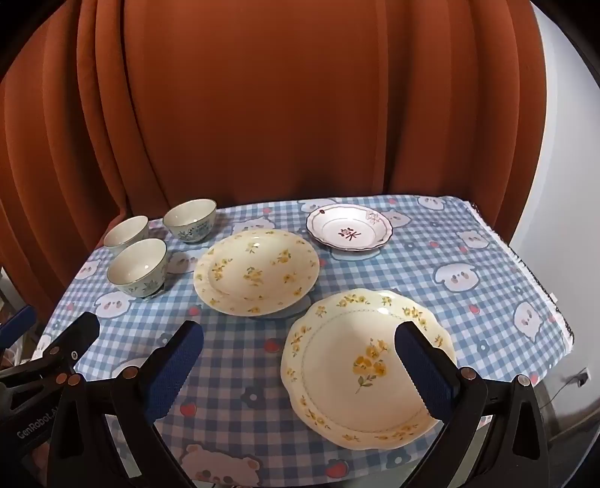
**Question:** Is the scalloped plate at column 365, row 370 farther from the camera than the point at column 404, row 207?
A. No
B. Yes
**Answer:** A

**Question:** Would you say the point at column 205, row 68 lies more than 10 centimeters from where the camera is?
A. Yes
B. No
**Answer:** A

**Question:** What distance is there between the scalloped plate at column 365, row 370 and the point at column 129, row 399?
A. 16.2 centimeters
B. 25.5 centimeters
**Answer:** B

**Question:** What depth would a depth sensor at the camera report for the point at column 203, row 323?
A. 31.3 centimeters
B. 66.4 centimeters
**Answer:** A

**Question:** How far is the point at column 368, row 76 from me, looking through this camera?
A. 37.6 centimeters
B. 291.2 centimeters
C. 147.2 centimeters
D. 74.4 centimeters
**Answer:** A

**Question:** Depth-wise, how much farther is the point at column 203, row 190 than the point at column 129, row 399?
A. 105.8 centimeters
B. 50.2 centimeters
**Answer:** B

